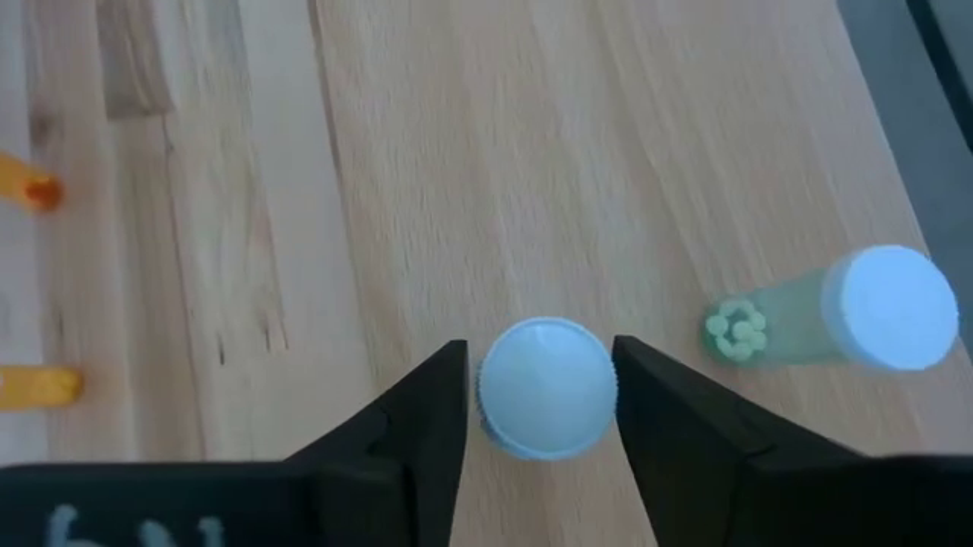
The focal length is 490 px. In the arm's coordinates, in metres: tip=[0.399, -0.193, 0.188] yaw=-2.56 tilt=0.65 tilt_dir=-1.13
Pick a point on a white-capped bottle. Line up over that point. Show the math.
White-capped bottle: pixel (548, 386)
Where the gripper would land: (542, 360)
Offset right in the image ≈ -0.002 m
Offset up in the image ≈ -0.007 m
Image right, in the arm's axes = (cos(yaw), sin(yaw)) = (cos(-2.56), sin(-2.56)) = (-0.836, -0.549)
Image up, in the arm's axes = (-sin(yaw), cos(yaw)) = (0.549, -0.836)
Move = offset right × image right + offset up × image up = -0.002 × (-0.836, -0.549) + (-0.007) × (0.549, -0.836) = (-0.002, 0.007) m
Target = tip + move = (0.399, -0.193) + (-0.002, 0.007) = (0.397, -0.186) m
Distance to move = √((-0.002)² + 0.007²) = 0.007 m
Lined up before the move (within 0.02 m)? 0.007 < 0.02, so yes
